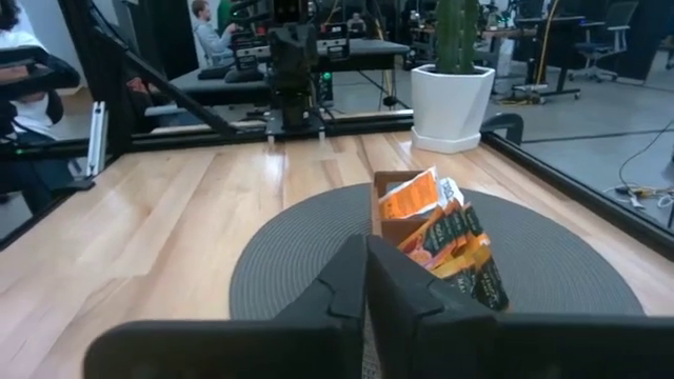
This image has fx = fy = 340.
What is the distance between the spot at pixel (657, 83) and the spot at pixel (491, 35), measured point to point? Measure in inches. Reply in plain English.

As the crow flies, the spot at pixel (657, 83) to the spot at pixel (491, 35) is 101.8 in.

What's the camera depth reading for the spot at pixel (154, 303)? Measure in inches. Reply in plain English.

The distance from the camera to the spot at pixel (154, 303) is 12.3 in.

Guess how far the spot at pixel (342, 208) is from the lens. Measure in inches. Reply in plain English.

From where the picture was taken, the spot at pixel (342, 208) is about 17.9 in away.

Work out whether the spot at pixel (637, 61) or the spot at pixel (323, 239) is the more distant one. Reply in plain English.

Measured from the camera, the farther of the spot at pixel (637, 61) and the spot at pixel (323, 239) is the spot at pixel (637, 61).

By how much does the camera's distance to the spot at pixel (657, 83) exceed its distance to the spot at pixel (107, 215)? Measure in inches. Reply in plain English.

With the spot at pixel (107, 215) set to zero depth, the spot at pixel (657, 83) sits at 169.6 in.

